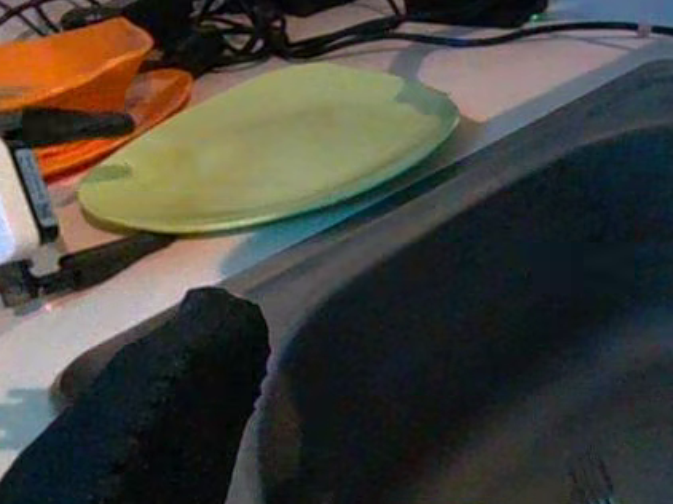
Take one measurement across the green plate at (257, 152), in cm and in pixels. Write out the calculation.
Physical size ≈ 23.8 cm
Opposite edges: (86, 210), (438, 92)
Apparent size = sqrt((438 - 86)^2 + (210 - 92)^2) = 371 px
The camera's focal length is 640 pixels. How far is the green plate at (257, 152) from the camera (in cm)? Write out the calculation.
Distance = focal length * physical size / apparent size = 640 * 23.8 / 371 = 41.1 cm
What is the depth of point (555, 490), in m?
0.39
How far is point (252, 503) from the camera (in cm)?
20.9
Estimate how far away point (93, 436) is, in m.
0.06
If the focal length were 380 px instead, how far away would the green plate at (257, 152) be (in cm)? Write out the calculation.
Distance = focal length * physical size / apparent size = 380 * 23.8 / 371 = 24.4 cm
